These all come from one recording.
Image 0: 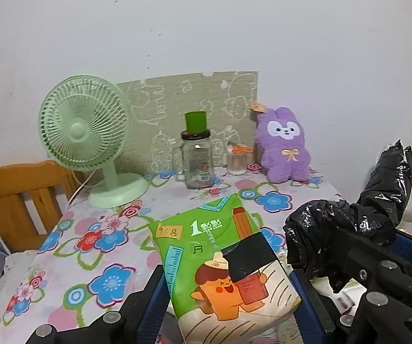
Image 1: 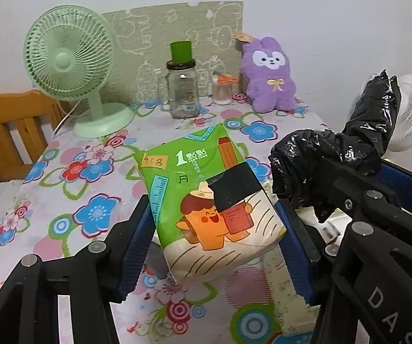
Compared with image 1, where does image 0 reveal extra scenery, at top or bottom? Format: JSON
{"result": "top"}
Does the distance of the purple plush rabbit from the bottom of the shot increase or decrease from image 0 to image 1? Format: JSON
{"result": "increase"}
